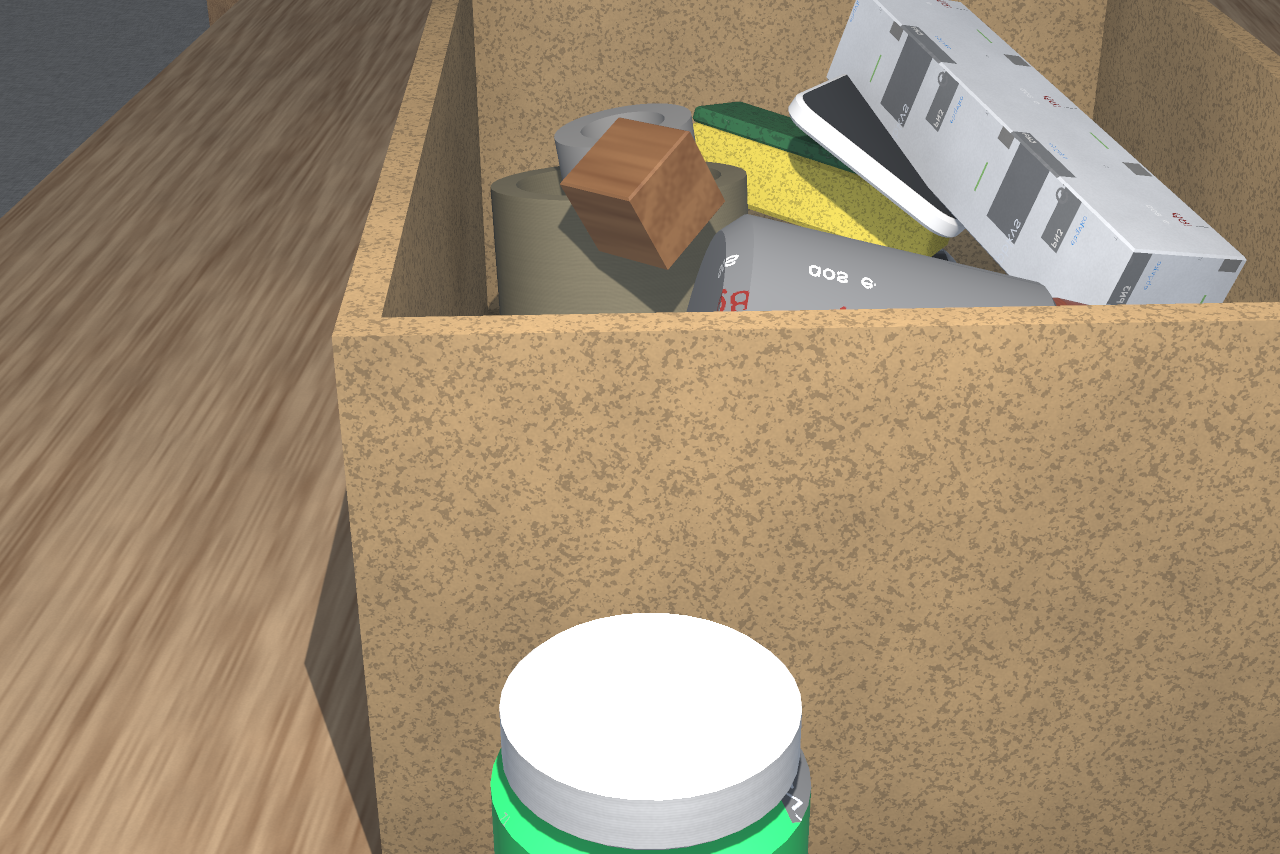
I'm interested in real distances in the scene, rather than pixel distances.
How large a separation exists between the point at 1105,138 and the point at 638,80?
243 millimetres

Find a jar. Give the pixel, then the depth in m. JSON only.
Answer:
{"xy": [650, 744], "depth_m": 0.307}

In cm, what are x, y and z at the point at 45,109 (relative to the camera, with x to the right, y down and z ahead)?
(-108.2, -57.8, 312.3)

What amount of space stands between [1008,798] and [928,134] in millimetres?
253

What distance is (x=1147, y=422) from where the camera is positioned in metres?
0.41

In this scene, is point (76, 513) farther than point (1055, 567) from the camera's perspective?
Yes

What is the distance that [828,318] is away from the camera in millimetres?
402

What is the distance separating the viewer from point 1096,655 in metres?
0.44

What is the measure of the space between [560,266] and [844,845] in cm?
23.0

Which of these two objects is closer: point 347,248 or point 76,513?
point 76,513

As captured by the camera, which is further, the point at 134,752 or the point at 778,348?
the point at 134,752

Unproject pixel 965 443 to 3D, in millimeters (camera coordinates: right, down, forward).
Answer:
(78, 4, 413)

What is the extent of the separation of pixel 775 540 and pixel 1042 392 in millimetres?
74

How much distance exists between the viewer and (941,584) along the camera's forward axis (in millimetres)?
432

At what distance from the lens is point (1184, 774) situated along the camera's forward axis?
0.46 metres

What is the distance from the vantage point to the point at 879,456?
414 millimetres

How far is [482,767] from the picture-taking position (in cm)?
45.5

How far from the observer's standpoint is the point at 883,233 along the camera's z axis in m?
0.66
